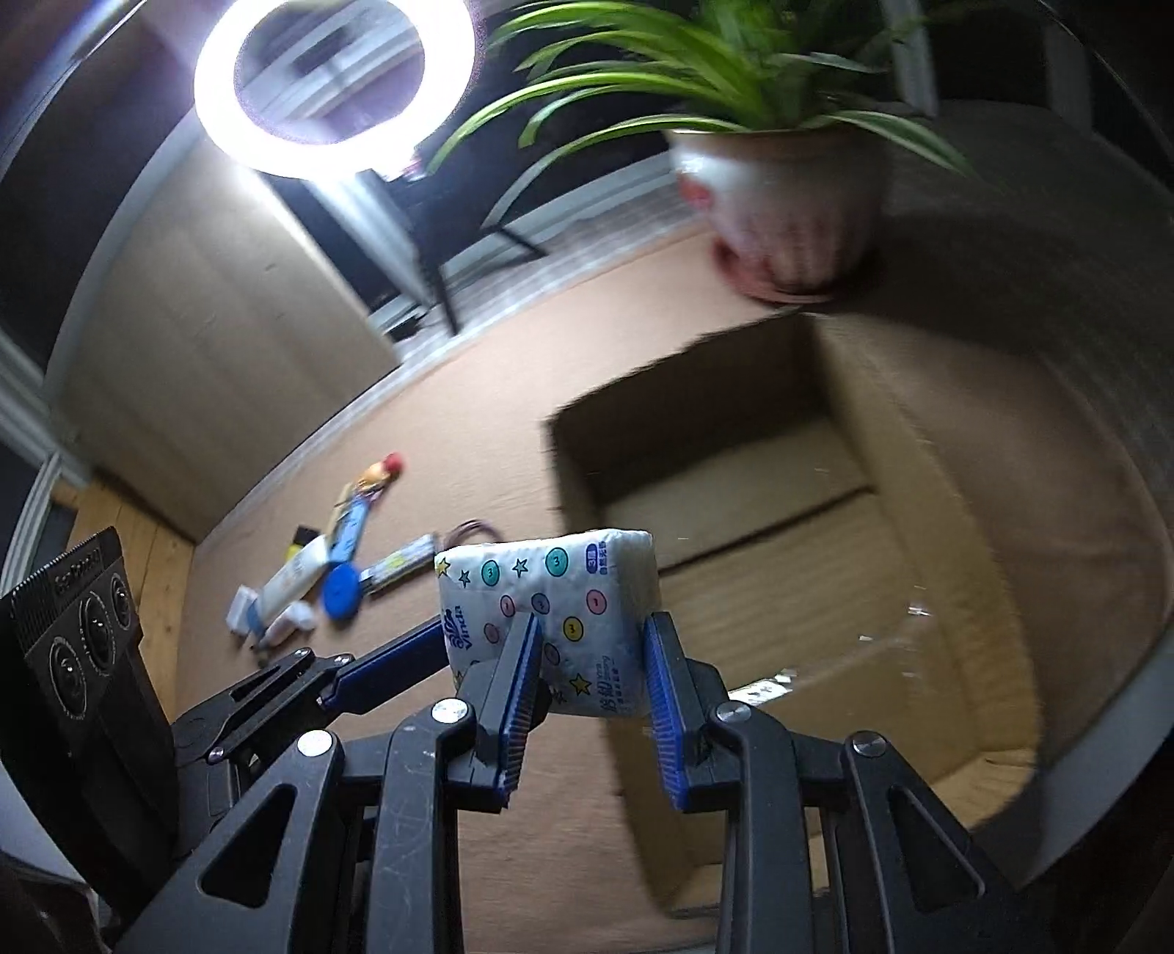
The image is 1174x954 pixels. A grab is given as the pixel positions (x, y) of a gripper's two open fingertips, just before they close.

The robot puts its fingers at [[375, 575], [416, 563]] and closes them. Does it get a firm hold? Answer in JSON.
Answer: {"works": false, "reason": "too_narrow"}

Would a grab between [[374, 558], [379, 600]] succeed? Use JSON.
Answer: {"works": true}

